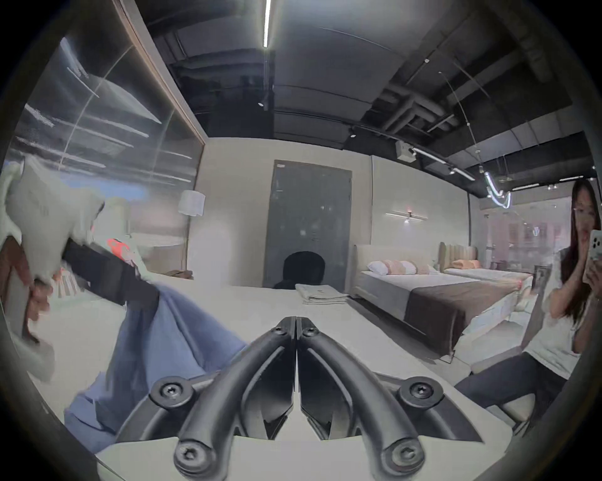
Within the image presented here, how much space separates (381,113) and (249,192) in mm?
3102

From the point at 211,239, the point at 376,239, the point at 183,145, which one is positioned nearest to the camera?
the point at 183,145

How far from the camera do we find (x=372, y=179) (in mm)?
3171

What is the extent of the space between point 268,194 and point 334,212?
1187mm

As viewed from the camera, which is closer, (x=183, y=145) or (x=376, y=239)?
(x=183, y=145)

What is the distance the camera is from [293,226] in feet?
9.73

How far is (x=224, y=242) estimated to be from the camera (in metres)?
2.77

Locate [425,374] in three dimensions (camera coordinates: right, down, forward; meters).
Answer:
(0.372, 0.400, 0.348)

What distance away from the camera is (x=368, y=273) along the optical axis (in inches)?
103.83

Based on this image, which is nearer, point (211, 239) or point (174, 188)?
point (174, 188)

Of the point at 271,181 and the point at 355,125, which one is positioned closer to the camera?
the point at 355,125

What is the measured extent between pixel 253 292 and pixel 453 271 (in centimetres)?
406.1

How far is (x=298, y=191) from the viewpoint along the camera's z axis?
117.51 inches

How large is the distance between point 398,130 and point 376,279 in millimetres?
3423

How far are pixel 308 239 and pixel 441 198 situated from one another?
3.52 m

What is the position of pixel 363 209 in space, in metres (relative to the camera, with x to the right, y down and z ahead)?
(1.162, -0.594, 3.145)

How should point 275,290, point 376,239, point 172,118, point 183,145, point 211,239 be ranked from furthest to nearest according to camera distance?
point 376,239 → point 211,239 → point 183,145 → point 172,118 → point 275,290

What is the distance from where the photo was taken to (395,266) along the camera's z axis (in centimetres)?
260.1

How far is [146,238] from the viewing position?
5.157 ft

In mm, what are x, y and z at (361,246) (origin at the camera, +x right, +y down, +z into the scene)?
(1021, 90, 2932)

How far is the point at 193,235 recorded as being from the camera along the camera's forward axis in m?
2.68

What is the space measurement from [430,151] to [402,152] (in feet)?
2.55

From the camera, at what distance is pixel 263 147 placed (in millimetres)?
2902
